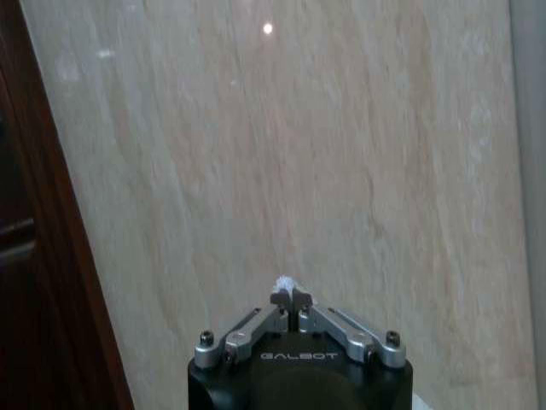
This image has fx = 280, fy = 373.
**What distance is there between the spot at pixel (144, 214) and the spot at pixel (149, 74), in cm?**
About 12.8 centimetres.

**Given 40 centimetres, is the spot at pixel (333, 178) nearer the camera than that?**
yes

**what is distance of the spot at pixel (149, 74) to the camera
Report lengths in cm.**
It's roughly 32.0 centimetres from the lens.

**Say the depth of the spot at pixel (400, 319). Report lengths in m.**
That's 0.324 metres.

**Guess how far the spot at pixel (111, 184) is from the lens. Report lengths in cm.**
Its depth is about 34.4 centimetres.

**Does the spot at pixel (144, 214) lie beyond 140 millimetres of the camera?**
yes

